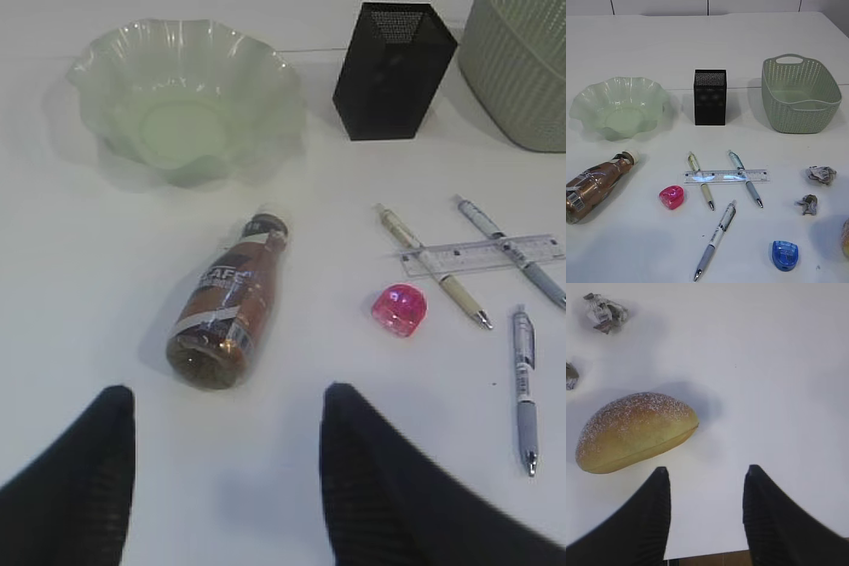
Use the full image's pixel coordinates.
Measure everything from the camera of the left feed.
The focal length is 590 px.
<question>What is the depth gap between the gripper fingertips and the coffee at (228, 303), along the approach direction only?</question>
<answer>Around 26.5cm forward.</answer>
